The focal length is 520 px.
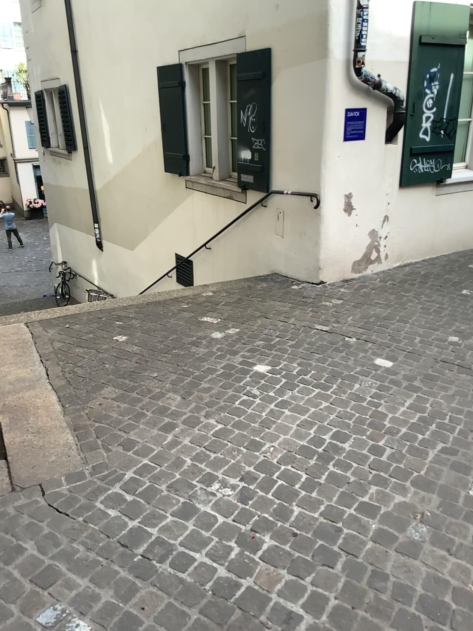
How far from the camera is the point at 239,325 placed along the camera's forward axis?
4137 mm

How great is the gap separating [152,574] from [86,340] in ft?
7.79

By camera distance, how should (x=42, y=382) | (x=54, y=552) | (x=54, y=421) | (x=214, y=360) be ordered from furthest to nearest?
(x=214, y=360) > (x=42, y=382) > (x=54, y=421) > (x=54, y=552)

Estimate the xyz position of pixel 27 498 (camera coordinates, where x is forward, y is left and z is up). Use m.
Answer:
(2.26, 0.90, -0.82)

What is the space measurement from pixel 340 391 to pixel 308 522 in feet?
3.74

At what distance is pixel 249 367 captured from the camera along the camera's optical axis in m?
3.45

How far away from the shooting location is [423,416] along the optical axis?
287 centimetres

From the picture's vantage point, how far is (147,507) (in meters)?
2.18

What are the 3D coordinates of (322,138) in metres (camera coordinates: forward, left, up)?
(4.79, -0.80, 1.56)

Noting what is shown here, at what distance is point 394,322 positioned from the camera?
162 inches

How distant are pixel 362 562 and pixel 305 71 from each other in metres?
4.37

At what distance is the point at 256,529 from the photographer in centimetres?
206

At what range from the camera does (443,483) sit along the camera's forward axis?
7.70 feet

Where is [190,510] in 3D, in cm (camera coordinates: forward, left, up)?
(217, 19, -84)

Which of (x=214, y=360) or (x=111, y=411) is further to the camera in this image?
(x=214, y=360)

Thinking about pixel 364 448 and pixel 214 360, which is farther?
pixel 214 360

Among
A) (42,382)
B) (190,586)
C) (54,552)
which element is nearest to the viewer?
(190,586)

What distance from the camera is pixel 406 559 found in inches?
76.3

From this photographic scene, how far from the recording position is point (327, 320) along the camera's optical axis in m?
4.16

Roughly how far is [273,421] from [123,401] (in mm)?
901

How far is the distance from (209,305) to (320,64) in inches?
94.9

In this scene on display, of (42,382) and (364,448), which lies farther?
(42,382)

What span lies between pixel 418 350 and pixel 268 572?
2.23 metres
